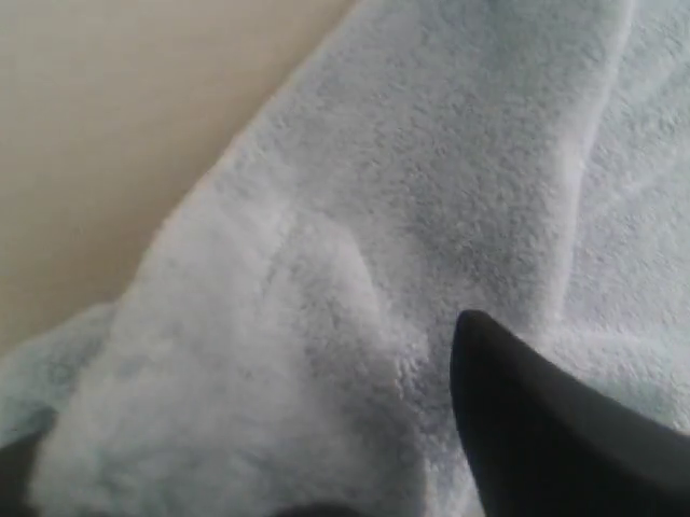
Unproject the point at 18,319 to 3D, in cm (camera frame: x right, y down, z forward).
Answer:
(-7.9, 2.1, 13.0)

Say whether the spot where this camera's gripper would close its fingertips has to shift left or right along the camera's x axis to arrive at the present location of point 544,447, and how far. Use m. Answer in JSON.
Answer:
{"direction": "right", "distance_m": 0.027}

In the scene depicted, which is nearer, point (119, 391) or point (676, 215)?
point (119, 391)

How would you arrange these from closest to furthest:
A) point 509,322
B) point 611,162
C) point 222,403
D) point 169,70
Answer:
point 222,403 < point 169,70 < point 509,322 < point 611,162

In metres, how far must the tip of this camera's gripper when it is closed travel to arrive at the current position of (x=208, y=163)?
0.069

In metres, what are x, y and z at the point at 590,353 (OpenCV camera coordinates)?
(0.102, 0.049, 0.221)

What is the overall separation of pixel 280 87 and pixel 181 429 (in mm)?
98

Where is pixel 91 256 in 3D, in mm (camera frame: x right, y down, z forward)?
(-64, 6, 135)

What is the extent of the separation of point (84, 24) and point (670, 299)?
0.863 ft

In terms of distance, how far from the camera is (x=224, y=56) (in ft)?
0.473

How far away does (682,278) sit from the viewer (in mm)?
258

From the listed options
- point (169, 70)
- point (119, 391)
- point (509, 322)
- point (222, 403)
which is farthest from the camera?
point (509, 322)

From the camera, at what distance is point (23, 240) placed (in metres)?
0.129

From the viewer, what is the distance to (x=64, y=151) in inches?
5.15

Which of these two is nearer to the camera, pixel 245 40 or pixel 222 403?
pixel 222 403

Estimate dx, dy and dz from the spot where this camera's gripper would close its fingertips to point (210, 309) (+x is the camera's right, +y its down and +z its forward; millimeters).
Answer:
(-34, -13, 11)

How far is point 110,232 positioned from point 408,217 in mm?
86

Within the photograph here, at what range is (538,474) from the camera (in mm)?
79

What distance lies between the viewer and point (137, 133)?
0.137 meters

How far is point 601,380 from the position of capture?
0.711 ft

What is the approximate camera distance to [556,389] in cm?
8.3

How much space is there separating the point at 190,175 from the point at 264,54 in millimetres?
40

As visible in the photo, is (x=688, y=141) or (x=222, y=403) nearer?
(x=222, y=403)

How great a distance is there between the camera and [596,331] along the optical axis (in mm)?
227

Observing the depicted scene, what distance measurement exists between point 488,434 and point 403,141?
3.71 inches

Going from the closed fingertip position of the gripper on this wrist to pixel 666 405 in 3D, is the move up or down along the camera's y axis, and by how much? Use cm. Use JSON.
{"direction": "down", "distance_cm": 4.2}
